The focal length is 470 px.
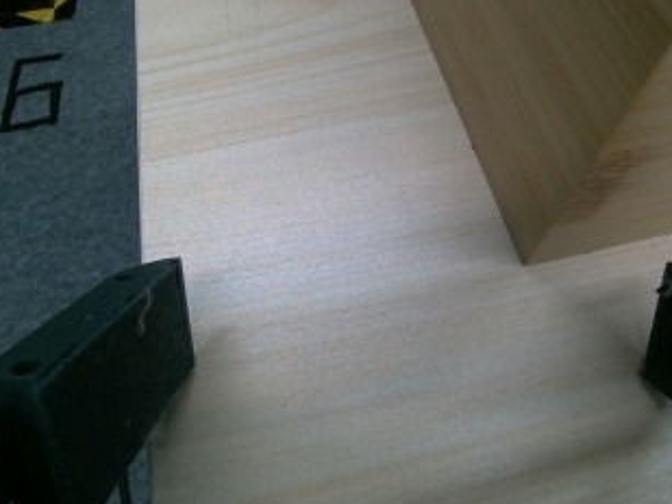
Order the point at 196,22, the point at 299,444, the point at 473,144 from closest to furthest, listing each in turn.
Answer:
the point at 299,444
the point at 473,144
the point at 196,22

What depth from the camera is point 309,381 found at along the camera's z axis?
0.09 metres

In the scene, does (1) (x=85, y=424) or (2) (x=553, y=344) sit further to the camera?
(2) (x=553, y=344)

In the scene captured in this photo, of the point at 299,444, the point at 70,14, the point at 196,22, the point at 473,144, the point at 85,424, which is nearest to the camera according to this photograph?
the point at 85,424

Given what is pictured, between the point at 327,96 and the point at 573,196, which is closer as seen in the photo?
the point at 573,196

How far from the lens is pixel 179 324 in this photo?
0.275 ft

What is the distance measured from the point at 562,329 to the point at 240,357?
66 millimetres

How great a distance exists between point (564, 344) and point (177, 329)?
0.243 feet

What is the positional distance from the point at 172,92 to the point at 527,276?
105 mm

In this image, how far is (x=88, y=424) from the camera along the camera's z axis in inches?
2.51

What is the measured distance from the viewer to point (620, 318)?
0.305 feet

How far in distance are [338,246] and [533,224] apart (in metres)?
0.04

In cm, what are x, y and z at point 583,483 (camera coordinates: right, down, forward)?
(4.4, 4.2, 8.0)

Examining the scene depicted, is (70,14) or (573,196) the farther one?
(70,14)

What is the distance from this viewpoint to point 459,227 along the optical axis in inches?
4.19

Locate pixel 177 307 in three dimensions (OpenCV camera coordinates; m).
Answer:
(-0.027, 0.010, 0.083)

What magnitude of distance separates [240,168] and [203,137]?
0.048 ft

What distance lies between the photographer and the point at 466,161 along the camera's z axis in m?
0.12

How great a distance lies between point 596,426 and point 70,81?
1.16 metres

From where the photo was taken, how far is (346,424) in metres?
0.09

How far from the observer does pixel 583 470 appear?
0.08m

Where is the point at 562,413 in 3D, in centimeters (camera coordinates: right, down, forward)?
(4.3, 3.1, 8.6)

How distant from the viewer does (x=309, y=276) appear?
0.342ft
